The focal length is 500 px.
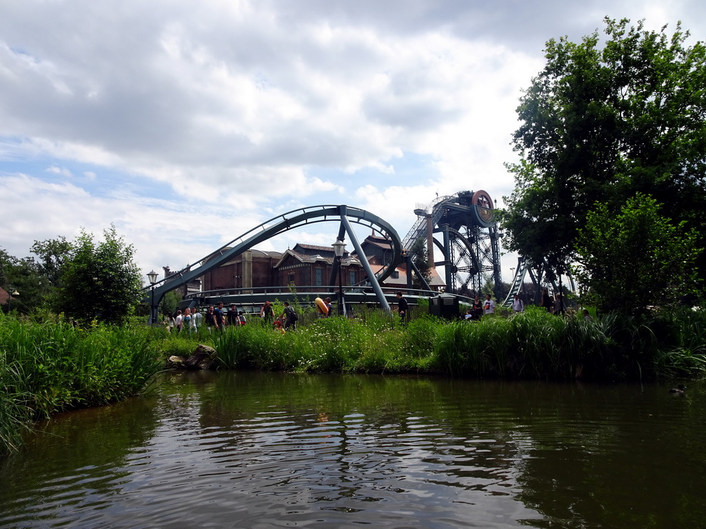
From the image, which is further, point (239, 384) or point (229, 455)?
point (239, 384)

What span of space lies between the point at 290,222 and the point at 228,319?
1237 cm

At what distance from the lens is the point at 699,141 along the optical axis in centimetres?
1797

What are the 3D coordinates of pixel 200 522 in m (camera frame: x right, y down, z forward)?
(-0.97, 1.65, 3.23)

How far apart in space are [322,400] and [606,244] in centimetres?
742

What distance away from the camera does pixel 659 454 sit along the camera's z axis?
448cm

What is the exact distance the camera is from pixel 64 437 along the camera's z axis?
609 cm

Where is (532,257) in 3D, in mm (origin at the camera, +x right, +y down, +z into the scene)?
(7489, -302, 21016)

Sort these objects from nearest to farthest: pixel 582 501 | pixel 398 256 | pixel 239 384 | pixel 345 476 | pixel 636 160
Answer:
pixel 582 501, pixel 345 476, pixel 239 384, pixel 636 160, pixel 398 256

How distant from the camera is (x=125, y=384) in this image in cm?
892

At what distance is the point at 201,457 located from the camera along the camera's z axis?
489cm

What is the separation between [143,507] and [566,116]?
20763 millimetres

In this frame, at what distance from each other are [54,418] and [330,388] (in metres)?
4.75

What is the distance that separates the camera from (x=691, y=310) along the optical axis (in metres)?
12.0

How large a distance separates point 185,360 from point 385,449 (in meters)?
12.7

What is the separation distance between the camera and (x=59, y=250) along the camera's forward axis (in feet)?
163

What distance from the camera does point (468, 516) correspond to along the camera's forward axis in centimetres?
321

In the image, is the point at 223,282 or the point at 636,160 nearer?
the point at 636,160

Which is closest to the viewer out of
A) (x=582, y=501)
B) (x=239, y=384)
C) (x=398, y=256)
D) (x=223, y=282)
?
(x=582, y=501)

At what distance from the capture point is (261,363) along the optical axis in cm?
1496

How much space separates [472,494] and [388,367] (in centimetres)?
921

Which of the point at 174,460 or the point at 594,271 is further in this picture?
the point at 594,271

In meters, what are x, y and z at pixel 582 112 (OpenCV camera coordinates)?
(9.09, -6.03, 19.98)
